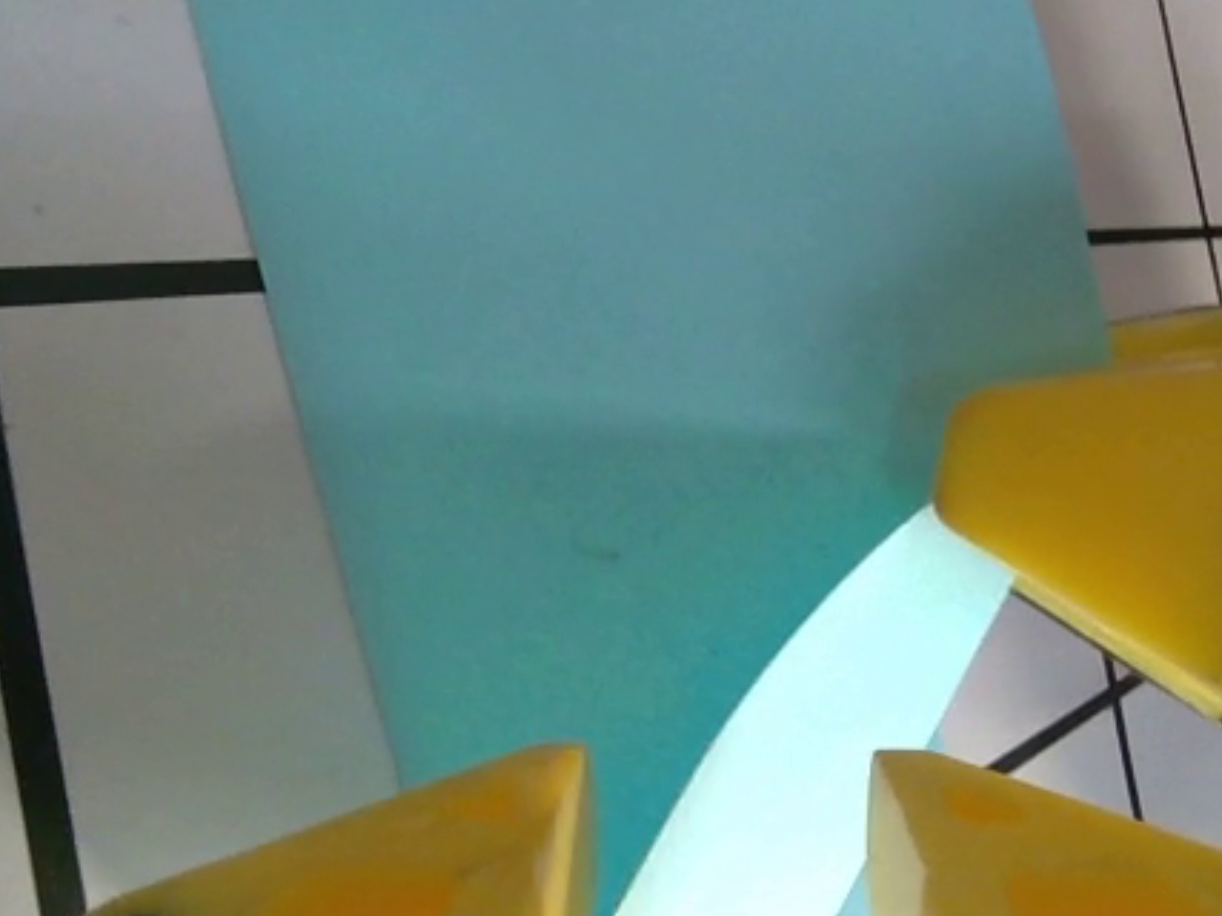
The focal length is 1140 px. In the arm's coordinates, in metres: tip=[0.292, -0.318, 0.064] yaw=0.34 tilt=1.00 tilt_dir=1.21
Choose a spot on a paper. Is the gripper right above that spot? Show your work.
Paper: pixel (502, 144)
Going straight down, the gripper lands at: (399, 766)
Gap right in the image ~ 0.002 m
Gap up in the image ~ 0.076 m
Image right, in the arm's axes = (cos(yaw), sin(yaw)) = (cos(0.34), sin(0.34)) = (0.943, 0.333)
Image up, in the arm's axes = (-sin(yaw), cos(yaw)) = (-0.333, 0.943)
Move = gap right * image right + gap up * image up = 0.002 * (0.943, 0.333) + 0.076 * (-0.333, 0.943) = (-0.023, 0.072) m
New position = tip + move = (0.292, -0.318) + (-0.023, 0.072) = (0.269, -0.246) m
Length of the move = sqrt((-0.023)**2 + 0.072**2) = 0.076 m
Lined up (within 0.02 m)? 0.076 >= 0.02, so no
